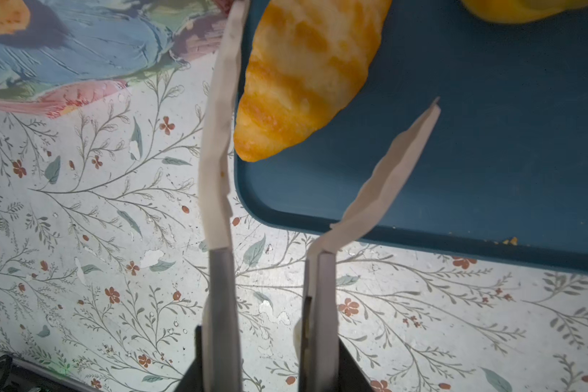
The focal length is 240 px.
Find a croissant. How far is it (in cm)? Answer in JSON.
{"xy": [305, 75], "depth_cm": 13.2}
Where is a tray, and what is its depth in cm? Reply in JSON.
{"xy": [493, 168], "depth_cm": 15.0}
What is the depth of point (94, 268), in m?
0.262
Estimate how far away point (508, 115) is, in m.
0.142
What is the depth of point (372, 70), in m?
0.157
